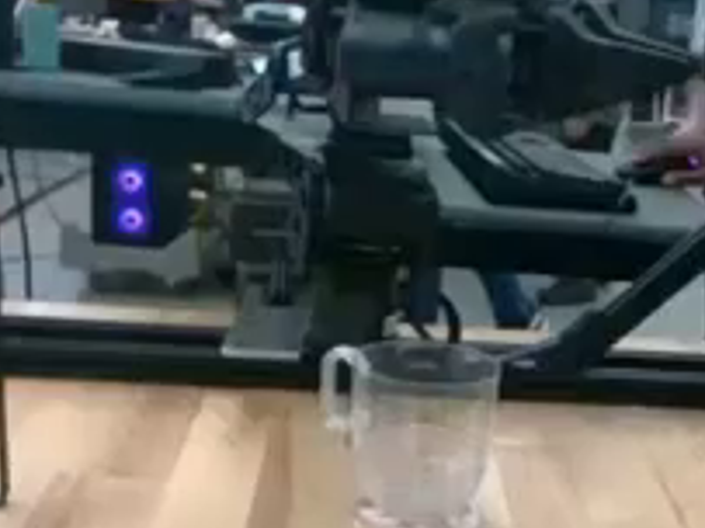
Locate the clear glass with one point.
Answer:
[411,432]

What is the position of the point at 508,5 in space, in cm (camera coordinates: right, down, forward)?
(8.0, -12.8, 57.5)

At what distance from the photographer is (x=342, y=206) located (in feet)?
2.419

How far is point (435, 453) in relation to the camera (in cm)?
60.0

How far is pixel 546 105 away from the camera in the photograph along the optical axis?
570 millimetres

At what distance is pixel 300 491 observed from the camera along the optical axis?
2.249 ft

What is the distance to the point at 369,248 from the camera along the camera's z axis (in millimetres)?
763

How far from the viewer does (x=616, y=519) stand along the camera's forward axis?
2.130ft

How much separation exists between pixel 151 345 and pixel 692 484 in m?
0.407

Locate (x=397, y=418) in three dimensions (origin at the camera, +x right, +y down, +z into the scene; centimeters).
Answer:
(2.5, 8.2, 59.7)

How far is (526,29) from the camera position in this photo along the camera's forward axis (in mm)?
566

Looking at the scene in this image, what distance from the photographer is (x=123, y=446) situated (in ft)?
2.429
